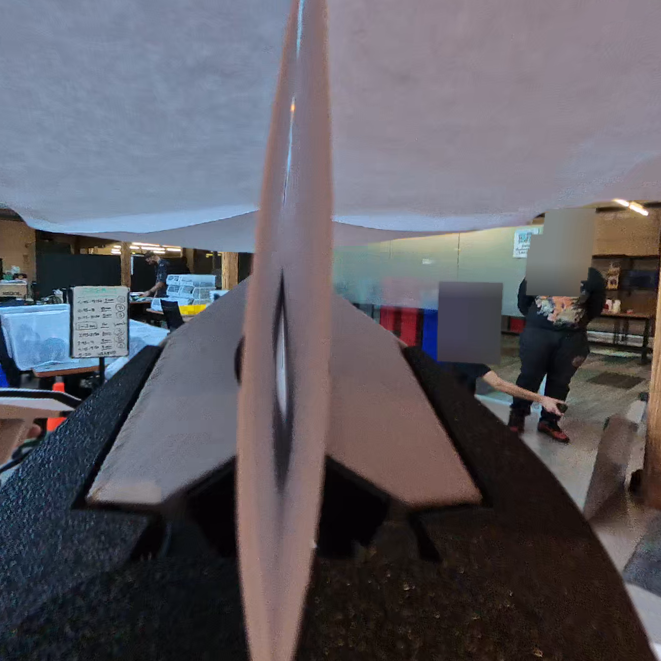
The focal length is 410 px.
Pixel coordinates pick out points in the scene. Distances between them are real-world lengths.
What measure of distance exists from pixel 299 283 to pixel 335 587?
0.145ft

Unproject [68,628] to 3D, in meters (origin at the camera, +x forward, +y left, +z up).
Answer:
(0.045, 0.030, -0.034)

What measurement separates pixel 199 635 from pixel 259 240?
0.057m

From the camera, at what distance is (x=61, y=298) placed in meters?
4.478

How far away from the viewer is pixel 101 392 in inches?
3.12

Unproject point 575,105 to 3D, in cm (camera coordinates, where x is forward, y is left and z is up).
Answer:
(10.7, -6.0, 5.7)

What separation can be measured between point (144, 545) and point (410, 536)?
3.9 cm

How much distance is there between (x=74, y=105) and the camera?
0.095 m

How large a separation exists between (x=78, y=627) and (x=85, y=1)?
10.7 centimetres

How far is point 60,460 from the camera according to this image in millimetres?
66

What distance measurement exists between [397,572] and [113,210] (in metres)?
0.144

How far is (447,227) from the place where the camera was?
7.30 inches

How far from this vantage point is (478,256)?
4.632 metres

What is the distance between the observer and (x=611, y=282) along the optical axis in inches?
209.24

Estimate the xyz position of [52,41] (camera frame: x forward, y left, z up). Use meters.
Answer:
(0.081, 0.062, 0.064)

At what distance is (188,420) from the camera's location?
7.6cm

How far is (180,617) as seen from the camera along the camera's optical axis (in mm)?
48
